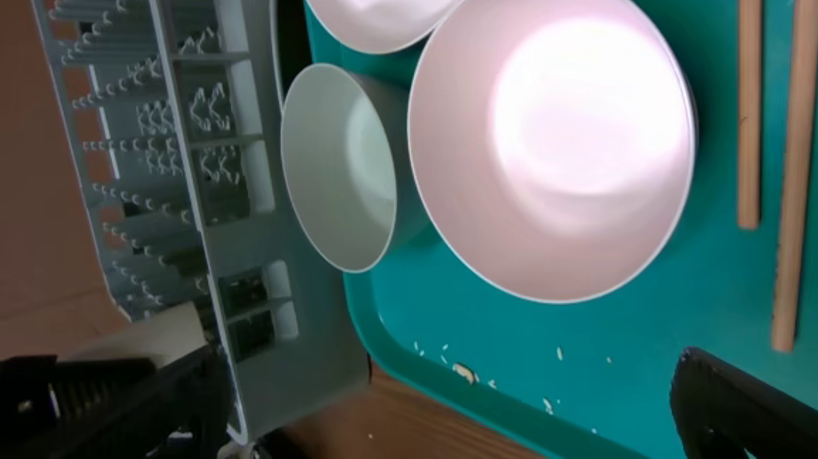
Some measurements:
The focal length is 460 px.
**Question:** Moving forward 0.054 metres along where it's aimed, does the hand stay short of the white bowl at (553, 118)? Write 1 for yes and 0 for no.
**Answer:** 1

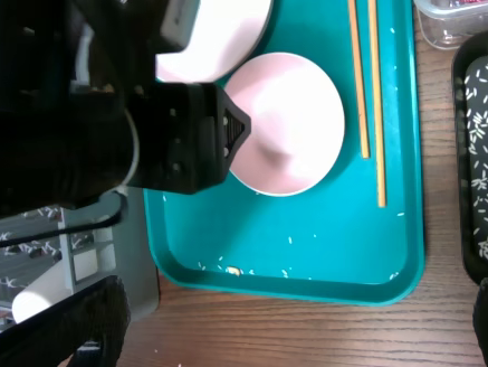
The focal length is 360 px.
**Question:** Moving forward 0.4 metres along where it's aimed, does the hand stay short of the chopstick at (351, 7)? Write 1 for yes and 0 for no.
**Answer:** 0

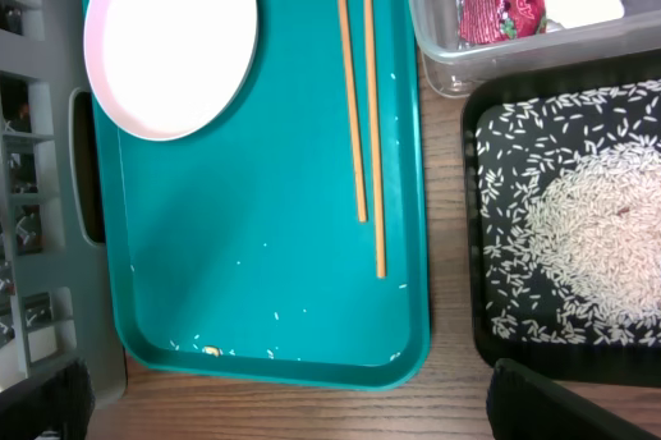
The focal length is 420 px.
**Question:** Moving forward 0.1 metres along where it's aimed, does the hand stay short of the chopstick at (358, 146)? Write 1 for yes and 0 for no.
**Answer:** 1

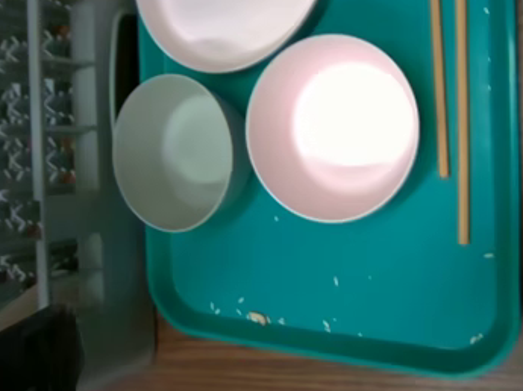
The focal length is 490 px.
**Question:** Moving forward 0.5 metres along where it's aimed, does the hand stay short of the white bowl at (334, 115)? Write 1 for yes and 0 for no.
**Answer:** 0

